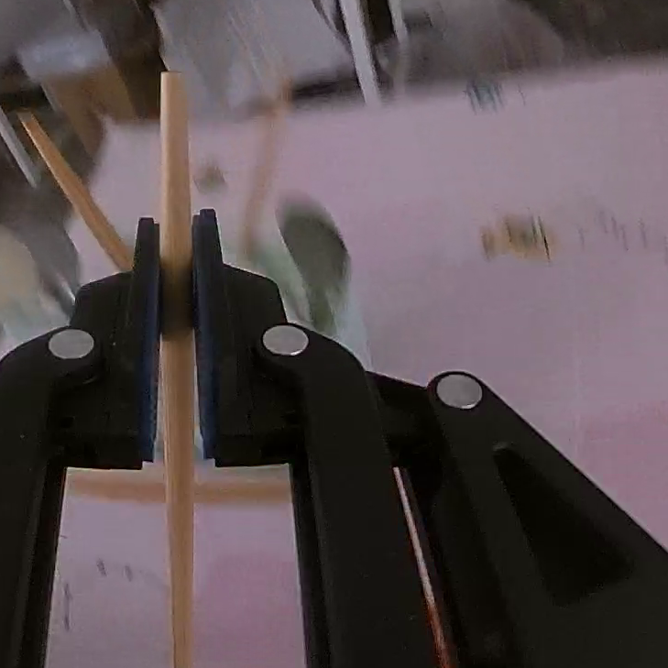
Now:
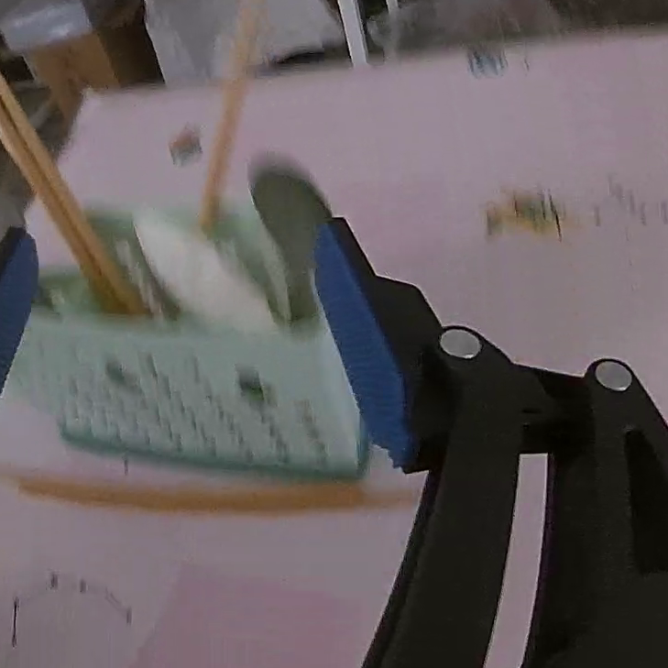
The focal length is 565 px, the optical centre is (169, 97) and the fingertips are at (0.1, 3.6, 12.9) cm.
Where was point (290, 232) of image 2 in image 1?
[308, 257]
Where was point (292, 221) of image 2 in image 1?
[309, 247]
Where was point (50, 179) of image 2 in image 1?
[97, 207]
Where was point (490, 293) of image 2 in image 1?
[483, 312]
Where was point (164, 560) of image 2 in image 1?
[202, 544]
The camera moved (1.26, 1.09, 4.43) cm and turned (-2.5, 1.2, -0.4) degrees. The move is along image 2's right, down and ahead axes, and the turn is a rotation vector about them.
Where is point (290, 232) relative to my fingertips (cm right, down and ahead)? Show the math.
Same point in image 1: (308, 257)
Lens distortion: small
Without the rotation = (308, 257) rotated by (2.5, -1.2, 0.4) degrees = (293, 231)
Parallax in x = 293 - 290 = 3 px, too small to triangulate
Depth: about 17.9 cm
Right of the camera: about 4.0 cm
Down from the camera: about 4.4 cm
Offset = (right, down, depth) - fingertips = (4.0, 4.4, 17.9) - (0.1, 3.6, 12.9) = (3.9, 0.8, 5.0) cm
Between the fingers? no
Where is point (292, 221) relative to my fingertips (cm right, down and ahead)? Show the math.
Same point in image 1: (309, 247)
Lens distortion: small
Without the rotation = (309, 247) rotated by (2.5, -1.2, 0.4) degrees = (294, 221)
Parallax in x = 294 - 292 = 2 px, too small to triangulate
Depth: about 17.9 cm
Right of the camera = (x - centre x) * depth / focal length = (292 - 169) * 17.9 / 565 = 3.9 cm
Down from the camera = (y - centre y) * depth / focal length = (221 - 97) * 17.9 / 565 = 3.9 cm
Offset = (right, down, depth) - fingertips = (3.9, 3.9, 17.9) - (0.1, 3.6, 12.9) = (3.8, 0.3, 5.0) cm
Between the fingers? no
